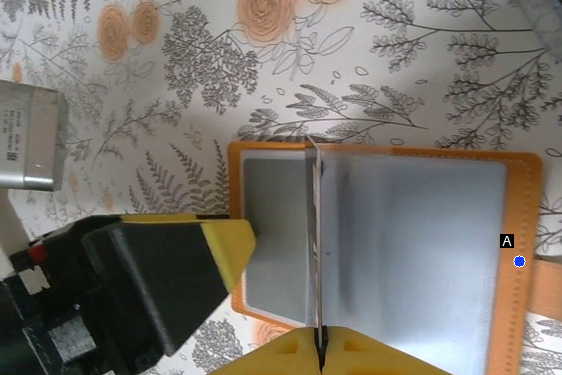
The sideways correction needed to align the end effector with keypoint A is 8 centimeters right.
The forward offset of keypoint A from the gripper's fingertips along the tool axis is 5 centimeters.
